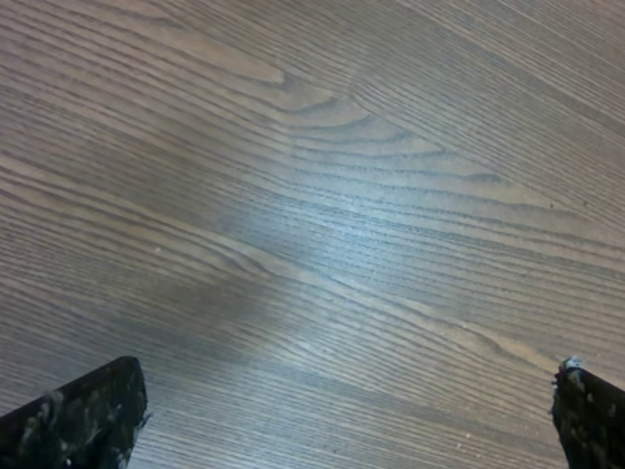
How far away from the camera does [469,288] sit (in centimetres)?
32.5

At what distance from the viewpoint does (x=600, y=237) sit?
1.131 ft

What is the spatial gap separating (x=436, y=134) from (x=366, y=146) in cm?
5.8

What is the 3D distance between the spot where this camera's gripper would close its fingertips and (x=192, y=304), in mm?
218

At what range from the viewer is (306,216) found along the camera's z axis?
0.30 meters

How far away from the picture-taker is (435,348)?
32.0cm

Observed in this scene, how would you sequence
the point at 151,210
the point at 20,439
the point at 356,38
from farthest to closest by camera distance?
the point at 356,38 > the point at 151,210 > the point at 20,439

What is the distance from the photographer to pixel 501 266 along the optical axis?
329 millimetres

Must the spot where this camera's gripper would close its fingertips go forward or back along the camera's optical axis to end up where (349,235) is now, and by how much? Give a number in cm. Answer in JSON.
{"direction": "forward", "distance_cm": 21.5}

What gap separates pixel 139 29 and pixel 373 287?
236mm

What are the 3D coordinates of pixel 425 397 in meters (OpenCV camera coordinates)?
(0.087, 0.127, 0.319)

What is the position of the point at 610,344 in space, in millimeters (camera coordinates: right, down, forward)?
(262, 97, 346)

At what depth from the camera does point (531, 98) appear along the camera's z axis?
33.4 cm

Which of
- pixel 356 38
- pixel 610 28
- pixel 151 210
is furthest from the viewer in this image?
pixel 610 28

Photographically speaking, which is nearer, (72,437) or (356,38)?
(72,437)

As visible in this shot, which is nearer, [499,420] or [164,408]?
[164,408]

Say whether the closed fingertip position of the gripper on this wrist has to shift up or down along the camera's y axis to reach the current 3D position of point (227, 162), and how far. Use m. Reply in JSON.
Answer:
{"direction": "up", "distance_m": 0.083}

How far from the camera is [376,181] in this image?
313mm

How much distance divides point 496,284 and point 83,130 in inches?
12.42

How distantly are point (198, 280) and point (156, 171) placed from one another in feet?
0.25

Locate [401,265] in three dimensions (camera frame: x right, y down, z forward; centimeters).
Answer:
(6.8, 2.3, 31.6)

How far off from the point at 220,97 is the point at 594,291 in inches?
13.48

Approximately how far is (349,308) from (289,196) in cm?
9.2

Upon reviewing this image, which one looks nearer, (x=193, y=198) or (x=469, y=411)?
(x=193, y=198)

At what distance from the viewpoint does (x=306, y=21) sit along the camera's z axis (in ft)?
1.00

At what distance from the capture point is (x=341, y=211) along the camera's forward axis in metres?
0.31

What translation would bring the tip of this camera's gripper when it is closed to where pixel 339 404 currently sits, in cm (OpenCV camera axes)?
(1.1, 9.1, 21.4)
